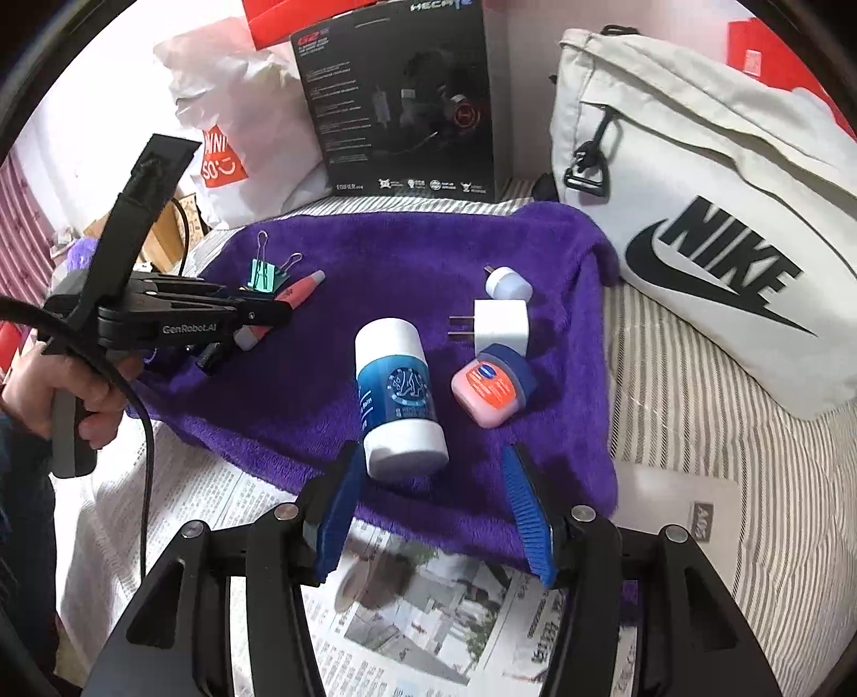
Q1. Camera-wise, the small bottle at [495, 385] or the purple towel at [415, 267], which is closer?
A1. small bottle

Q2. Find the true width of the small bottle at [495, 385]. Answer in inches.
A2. 1.5

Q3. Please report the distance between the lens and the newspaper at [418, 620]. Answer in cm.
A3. 11.3

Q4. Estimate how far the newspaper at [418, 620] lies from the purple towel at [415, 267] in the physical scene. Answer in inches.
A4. 9.0

